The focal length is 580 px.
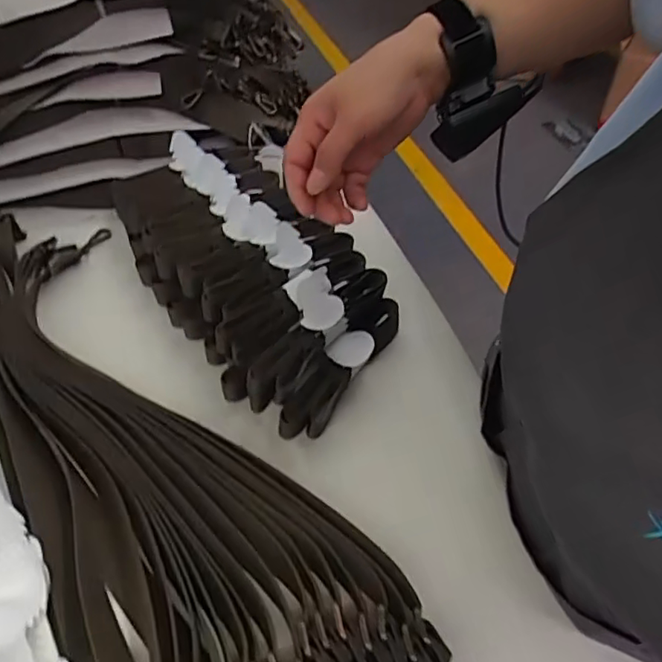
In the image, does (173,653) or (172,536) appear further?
(172,536)

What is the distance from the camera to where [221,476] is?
0.556 meters

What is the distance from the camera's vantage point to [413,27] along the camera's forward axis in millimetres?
406

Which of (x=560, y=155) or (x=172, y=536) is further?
(x=560, y=155)

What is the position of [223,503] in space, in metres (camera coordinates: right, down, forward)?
(-0.101, 0.161, 0.547)

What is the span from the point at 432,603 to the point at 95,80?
0.834 metres

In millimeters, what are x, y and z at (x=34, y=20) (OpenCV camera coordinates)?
(-410, -430, 808)

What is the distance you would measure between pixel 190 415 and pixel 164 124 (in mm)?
485

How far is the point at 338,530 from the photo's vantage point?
1.693 ft

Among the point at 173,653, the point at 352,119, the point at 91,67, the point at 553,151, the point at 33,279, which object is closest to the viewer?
the point at 352,119

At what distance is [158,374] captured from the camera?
26.00 inches

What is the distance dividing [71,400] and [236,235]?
0.256 meters

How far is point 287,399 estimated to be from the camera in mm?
587

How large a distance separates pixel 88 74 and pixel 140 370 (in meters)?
0.495

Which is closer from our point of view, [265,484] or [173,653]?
[173,653]

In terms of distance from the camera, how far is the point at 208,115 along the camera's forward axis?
0.866 metres

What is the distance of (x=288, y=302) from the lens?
63.2 cm

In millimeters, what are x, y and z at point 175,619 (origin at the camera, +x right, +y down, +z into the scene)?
(-132, 246, 496)

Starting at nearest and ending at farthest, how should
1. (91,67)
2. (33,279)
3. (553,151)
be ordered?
1. (553,151)
2. (33,279)
3. (91,67)

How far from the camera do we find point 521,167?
24.96 inches

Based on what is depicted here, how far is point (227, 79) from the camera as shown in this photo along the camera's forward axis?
2.879ft

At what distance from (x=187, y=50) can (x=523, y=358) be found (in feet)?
2.647

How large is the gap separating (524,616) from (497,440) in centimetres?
14.5
